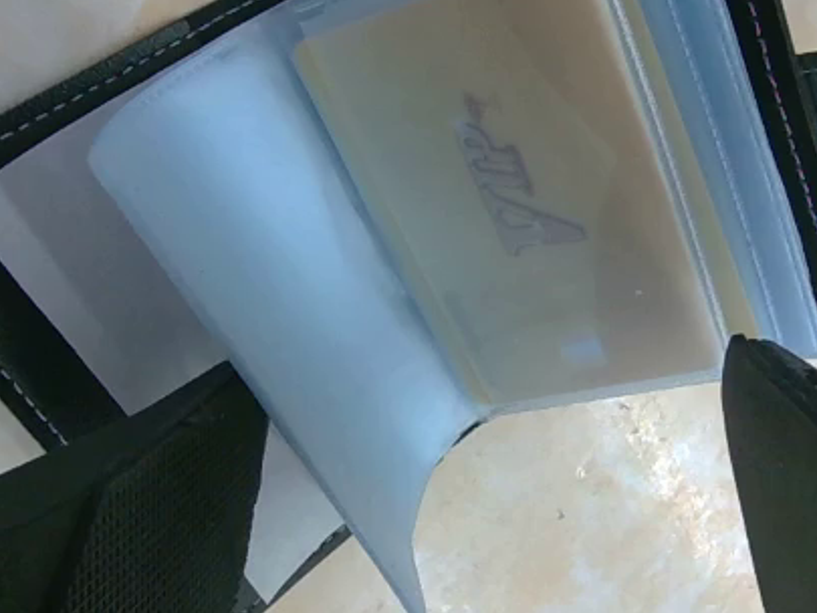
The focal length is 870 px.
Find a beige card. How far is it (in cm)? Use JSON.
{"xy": [469, 87], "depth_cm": 13.9}
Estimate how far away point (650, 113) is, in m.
0.14
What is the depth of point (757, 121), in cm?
13.9
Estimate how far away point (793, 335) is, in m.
0.16
